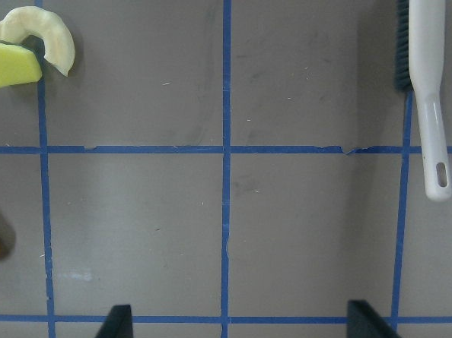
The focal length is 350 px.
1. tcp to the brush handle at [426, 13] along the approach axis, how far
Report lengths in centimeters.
Estimated 25.7 centimeters.
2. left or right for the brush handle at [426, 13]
Right, judging by the image.
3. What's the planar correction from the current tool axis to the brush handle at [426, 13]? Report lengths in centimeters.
The gripper should go 22.6 centimeters right and 22.3 centimeters up.
